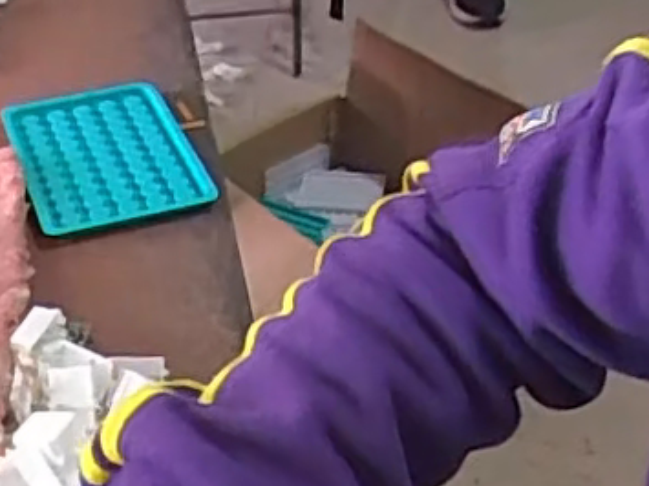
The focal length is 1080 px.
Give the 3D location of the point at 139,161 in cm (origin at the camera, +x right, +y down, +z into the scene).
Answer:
(-10.6, -4.7, 61.1)

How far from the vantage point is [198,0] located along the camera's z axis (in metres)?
2.476

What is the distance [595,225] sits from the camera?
1.128 feet

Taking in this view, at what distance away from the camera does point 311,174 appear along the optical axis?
173.1 centimetres

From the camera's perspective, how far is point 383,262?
0.379 m

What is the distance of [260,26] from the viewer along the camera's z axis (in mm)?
2242

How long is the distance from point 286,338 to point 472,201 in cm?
8.1

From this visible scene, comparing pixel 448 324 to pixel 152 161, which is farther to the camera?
pixel 152 161

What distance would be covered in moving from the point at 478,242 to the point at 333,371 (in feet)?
0.230

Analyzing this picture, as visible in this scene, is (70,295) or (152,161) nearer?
(70,295)

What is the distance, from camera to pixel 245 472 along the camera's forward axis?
0.326 m

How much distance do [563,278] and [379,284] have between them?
61 mm

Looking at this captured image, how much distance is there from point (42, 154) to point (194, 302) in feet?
0.496

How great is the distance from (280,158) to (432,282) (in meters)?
1.317

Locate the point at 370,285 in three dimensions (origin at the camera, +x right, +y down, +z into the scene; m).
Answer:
(0.016, 0.015, 0.373)

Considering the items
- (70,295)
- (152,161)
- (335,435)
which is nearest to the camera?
(335,435)

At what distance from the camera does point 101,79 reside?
74.0 cm

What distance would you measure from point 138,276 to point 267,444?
0.718ft

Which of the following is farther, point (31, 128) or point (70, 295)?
point (31, 128)

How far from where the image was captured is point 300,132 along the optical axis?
5.494ft

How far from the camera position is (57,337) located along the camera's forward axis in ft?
1.575

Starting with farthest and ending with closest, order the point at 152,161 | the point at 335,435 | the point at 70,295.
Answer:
the point at 152,161, the point at 70,295, the point at 335,435

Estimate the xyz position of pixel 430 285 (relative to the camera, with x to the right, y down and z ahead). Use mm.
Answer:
(36, 15, 374)
